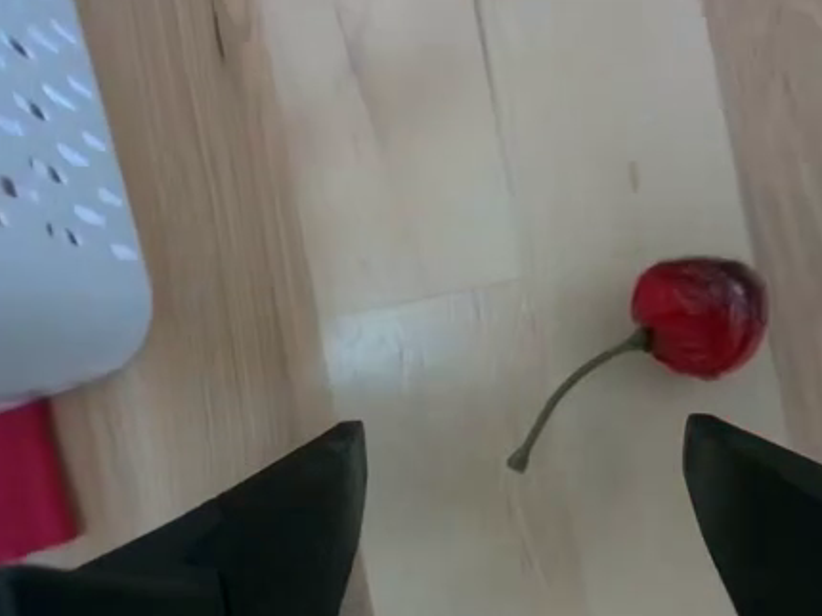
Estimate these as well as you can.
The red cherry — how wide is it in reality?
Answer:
0.024 metres
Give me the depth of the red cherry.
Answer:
0.113 metres
